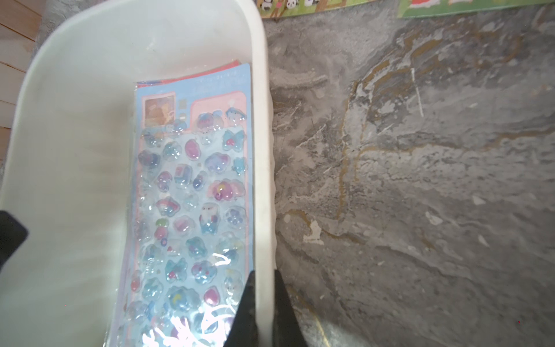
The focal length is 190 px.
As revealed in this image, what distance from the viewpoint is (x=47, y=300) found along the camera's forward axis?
11.6cm

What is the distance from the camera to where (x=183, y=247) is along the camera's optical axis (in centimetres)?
12.2

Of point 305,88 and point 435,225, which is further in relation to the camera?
point 305,88

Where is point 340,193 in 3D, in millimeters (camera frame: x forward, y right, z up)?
(118, 45, -13)

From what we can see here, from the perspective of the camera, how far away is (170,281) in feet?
0.395

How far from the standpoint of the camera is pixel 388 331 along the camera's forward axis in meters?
0.100

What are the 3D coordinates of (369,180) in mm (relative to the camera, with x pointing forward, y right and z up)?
(113, 60, -5)

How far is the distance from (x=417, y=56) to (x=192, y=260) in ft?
0.569

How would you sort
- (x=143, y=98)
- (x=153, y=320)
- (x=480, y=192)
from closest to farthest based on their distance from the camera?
1. (x=480, y=192)
2. (x=153, y=320)
3. (x=143, y=98)

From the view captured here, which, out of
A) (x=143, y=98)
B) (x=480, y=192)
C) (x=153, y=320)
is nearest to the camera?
(x=480, y=192)

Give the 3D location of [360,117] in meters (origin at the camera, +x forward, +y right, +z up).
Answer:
(0.119, 0.058, 0.031)

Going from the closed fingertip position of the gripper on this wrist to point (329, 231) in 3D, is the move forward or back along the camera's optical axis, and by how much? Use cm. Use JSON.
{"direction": "forward", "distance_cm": 2.3}

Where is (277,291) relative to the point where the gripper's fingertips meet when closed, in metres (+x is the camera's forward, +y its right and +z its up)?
(-0.019, 0.004, 0.007)

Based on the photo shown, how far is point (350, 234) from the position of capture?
0.113 m

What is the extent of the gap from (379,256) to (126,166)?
0.184m

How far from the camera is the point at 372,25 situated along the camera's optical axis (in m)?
0.123

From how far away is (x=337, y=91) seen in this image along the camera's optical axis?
0.126 metres

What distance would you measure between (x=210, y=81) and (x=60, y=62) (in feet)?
0.286

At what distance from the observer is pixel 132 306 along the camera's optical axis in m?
0.125

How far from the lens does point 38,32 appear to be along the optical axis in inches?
15.43

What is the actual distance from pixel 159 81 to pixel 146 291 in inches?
5.31

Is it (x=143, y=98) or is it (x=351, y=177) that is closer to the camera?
(x=351, y=177)

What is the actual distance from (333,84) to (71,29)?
0.532ft

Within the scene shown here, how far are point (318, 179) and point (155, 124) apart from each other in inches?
4.59

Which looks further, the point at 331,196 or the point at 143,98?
the point at 143,98

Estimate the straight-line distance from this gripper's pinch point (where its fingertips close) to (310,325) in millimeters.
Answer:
48

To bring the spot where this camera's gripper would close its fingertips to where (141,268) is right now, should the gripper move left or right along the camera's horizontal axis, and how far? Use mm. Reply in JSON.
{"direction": "left", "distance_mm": 82}
